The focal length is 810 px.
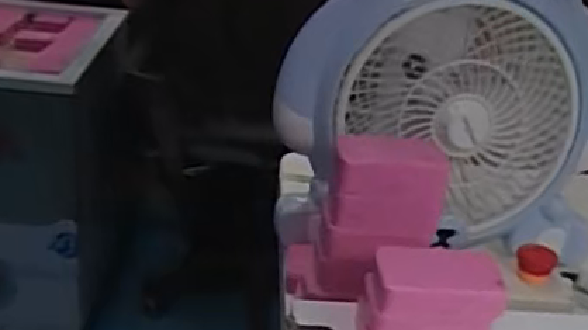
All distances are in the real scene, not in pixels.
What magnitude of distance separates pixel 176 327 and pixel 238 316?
12.8 cm

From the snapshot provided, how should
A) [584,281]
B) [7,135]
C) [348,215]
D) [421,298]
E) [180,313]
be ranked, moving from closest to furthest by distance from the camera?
[421,298] → [348,215] → [584,281] → [7,135] → [180,313]

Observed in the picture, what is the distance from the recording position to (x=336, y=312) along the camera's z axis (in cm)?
52.7

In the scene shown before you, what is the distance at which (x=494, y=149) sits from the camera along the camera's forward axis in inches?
24.64

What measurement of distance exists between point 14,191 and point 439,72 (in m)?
1.065

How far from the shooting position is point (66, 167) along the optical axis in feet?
4.782

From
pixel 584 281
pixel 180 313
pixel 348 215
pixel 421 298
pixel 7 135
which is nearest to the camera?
pixel 421 298

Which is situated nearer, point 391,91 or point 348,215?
point 348,215

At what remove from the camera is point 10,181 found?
1468 mm

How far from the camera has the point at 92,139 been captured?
142.8 centimetres

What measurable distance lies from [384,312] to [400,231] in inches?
3.35

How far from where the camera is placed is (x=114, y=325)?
162.8cm

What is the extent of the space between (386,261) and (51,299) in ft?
4.090

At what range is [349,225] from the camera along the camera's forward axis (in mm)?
526

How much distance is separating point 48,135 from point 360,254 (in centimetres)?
103.1

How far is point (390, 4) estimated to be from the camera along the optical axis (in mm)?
598

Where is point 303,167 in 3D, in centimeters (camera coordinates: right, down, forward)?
(0.9, 0.3, 79.3)

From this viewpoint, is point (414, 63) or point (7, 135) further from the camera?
point (7, 135)

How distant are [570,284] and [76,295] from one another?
115.6cm

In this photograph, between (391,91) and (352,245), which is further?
(391,91)

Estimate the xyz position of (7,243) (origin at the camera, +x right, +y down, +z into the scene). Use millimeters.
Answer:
(-539, 149, 1524)

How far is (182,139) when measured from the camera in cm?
154.9

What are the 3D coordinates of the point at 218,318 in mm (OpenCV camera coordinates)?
(-156, 318, 1667)
